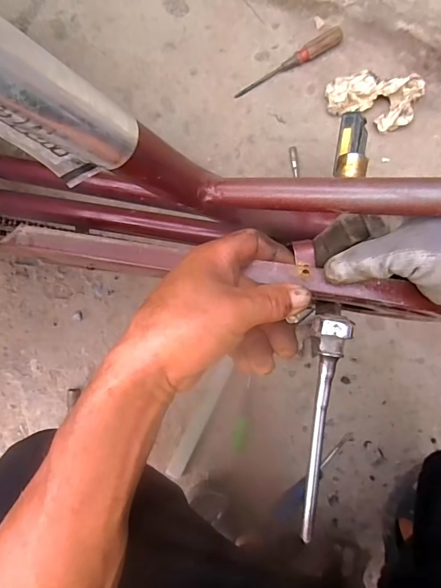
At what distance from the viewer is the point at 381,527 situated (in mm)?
649

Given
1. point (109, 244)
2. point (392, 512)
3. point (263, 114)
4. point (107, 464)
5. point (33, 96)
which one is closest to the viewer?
point (33, 96)

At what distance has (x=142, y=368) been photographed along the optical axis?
0.23m

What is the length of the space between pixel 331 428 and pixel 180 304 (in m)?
0.54

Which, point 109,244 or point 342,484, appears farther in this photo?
point 342,484

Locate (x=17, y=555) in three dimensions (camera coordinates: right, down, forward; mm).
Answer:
(-126, 162, 244)

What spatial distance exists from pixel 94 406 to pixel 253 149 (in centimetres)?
59.0

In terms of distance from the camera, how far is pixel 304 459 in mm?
661

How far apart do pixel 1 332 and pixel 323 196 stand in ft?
2.35

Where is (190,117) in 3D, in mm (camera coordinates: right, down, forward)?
(-56, -324, 724)

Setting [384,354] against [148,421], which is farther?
[384,354]

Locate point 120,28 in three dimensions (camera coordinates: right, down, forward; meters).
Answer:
(-0.191, -0.507, 0.753)

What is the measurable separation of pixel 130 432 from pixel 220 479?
0.49 metres

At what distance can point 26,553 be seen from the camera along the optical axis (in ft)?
0.80

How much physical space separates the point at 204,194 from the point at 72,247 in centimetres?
12.3

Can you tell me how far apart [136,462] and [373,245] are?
210mm

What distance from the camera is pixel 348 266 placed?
26.4 cm

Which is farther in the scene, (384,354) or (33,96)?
(384,354)

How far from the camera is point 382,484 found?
655 millimetres

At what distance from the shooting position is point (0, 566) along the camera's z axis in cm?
24.5

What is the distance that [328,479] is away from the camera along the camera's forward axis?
67.2cm

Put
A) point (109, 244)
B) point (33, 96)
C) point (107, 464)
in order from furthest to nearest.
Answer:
1. point (109, 244)
2. point (107, 464)
3. point (33, 96)

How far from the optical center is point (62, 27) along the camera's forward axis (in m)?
0.77
